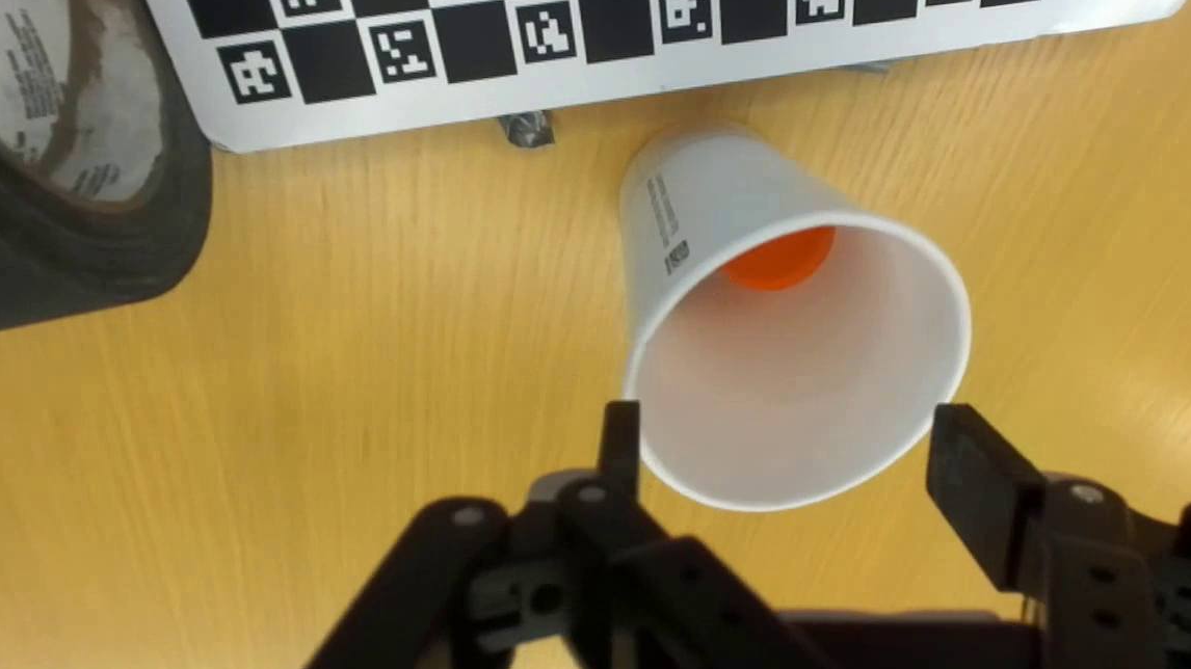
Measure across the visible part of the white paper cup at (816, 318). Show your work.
Real size ≈ 7.9 cm
Opposite edges: (630, 322), (969, 316)
Size in pixels = √((969 − 630)² + (322 − 316)²) = 339 px
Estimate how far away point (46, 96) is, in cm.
19.3
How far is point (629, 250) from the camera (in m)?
0.217
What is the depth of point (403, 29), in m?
0.207
